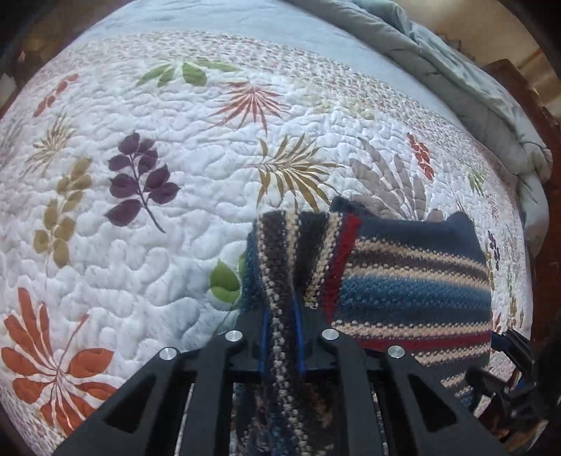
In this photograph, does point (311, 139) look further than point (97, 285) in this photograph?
Yes

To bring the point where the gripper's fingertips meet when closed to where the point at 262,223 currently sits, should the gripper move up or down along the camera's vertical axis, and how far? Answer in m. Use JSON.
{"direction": "up", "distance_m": 0.043}

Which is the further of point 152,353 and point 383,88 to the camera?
point 383,88

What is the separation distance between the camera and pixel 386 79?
363mm

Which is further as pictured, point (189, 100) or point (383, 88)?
point (383, 88)

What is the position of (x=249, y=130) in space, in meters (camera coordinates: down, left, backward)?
(-0.105, 0.030, -0.189)

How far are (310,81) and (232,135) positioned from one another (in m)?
0.18

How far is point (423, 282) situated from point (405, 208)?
12.8 cm

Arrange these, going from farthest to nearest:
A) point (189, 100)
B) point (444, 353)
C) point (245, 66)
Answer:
point (245, 66) → point (189, 100) → point (444, 353)

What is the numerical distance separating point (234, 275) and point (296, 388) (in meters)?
0.09

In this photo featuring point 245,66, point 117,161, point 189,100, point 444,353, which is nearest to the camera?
point 444,353

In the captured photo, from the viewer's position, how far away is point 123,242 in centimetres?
12.6

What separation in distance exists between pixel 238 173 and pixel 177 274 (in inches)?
3.72

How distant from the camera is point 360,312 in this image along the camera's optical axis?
112 mm

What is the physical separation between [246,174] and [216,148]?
3.7cm

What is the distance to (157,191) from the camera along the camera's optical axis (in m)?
0.14

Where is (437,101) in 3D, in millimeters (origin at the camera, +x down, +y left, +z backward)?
(-424, -486, -428)

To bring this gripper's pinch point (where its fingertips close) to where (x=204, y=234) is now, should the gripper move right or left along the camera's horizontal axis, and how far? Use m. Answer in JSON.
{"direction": "left", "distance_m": 0.055}

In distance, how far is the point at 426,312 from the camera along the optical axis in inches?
4.32

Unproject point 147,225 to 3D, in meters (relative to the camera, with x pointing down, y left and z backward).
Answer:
(-0.010, 0.097, -0.135)

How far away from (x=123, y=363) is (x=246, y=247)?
0.419 feet

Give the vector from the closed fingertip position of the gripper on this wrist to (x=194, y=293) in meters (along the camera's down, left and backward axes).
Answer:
(0.003, 0.058, -0.004)

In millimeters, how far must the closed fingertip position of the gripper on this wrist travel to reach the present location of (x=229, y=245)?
52

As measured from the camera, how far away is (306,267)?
0.12 metres

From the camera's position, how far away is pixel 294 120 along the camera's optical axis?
0.21 m

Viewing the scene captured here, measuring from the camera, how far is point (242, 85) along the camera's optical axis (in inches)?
8.28

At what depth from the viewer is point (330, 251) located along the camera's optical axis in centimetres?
12.0
